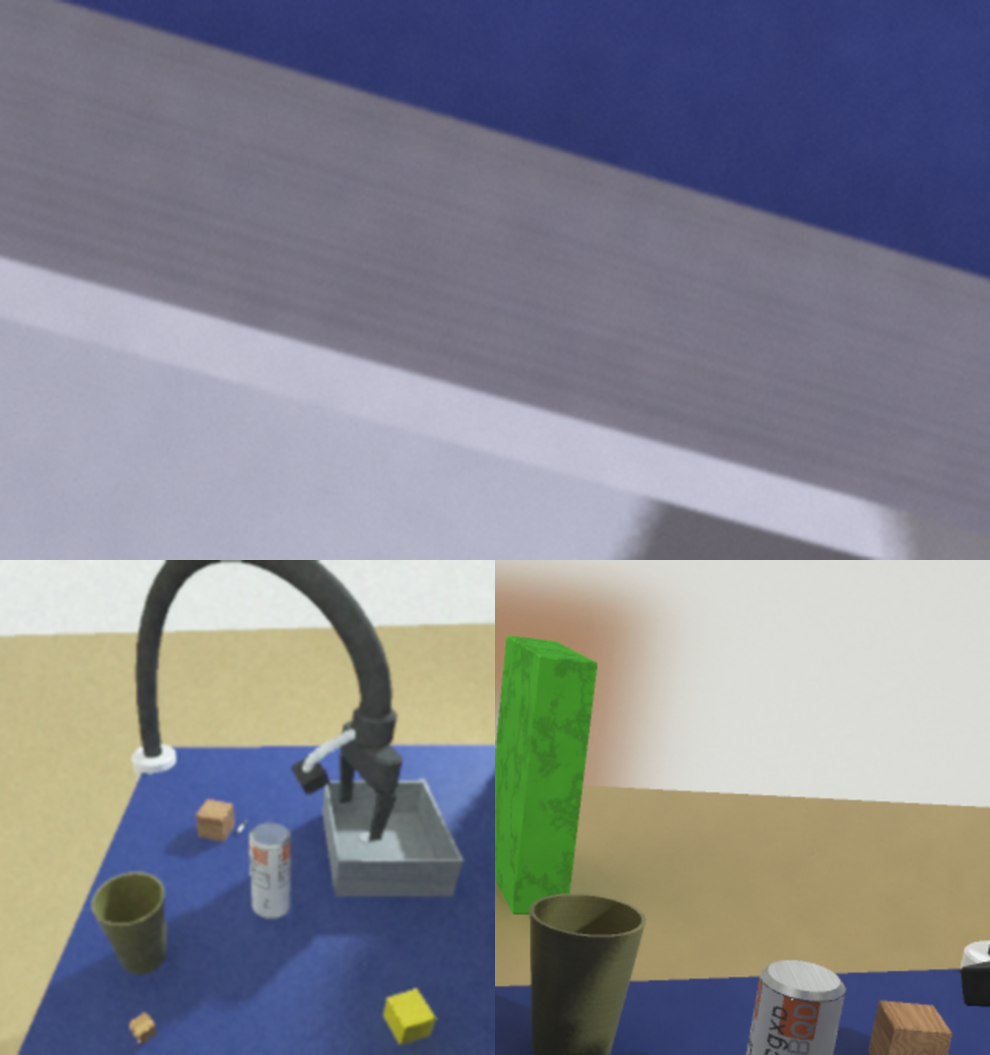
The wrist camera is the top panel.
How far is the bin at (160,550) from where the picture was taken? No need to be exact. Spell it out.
Fifteen centimetres.

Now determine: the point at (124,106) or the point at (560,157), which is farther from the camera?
The point at (560,157).

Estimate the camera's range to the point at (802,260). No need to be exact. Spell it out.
Thirteen centimetres.

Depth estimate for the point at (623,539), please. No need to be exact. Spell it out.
Sixteen centimetres.

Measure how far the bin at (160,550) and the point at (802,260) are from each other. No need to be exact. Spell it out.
Eight centimetres.

